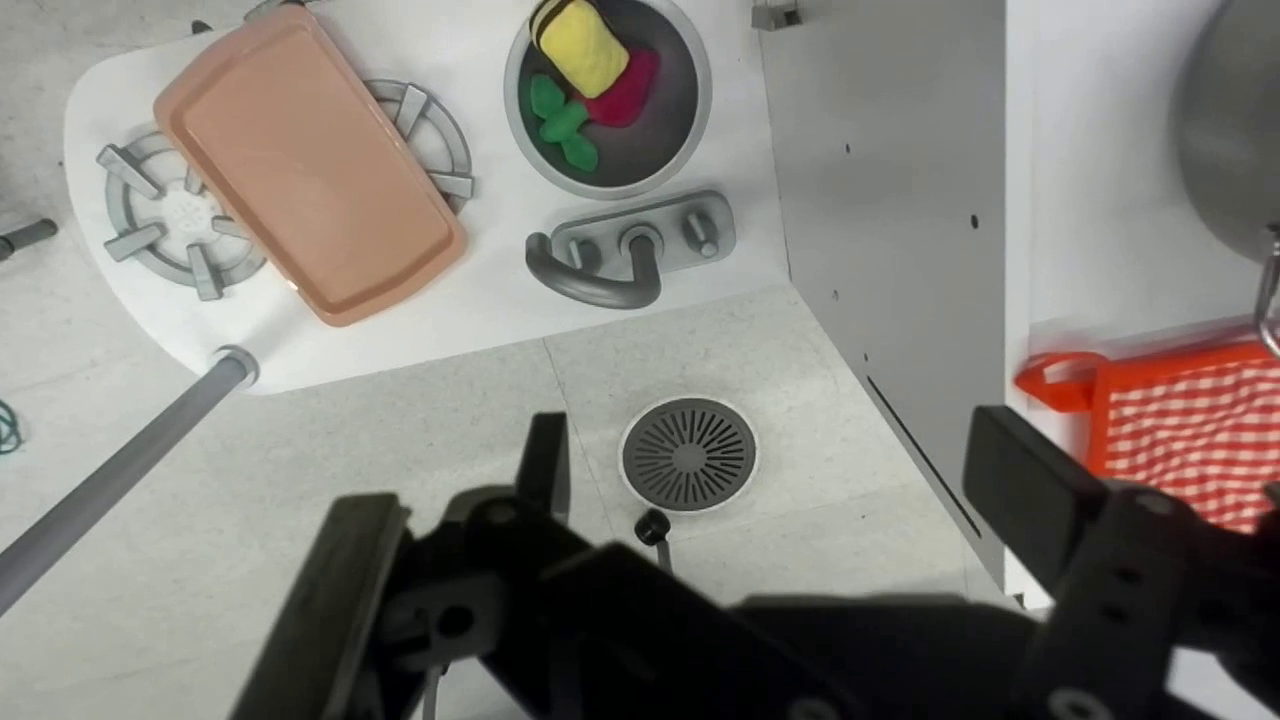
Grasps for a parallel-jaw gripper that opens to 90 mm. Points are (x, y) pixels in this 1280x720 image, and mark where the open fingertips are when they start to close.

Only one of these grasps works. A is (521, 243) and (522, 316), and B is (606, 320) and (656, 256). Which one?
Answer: B

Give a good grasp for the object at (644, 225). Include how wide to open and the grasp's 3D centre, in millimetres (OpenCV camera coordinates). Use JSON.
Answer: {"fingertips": [[556, 230], [585, 311]], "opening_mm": 61, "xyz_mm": [-46, -60, 503]}

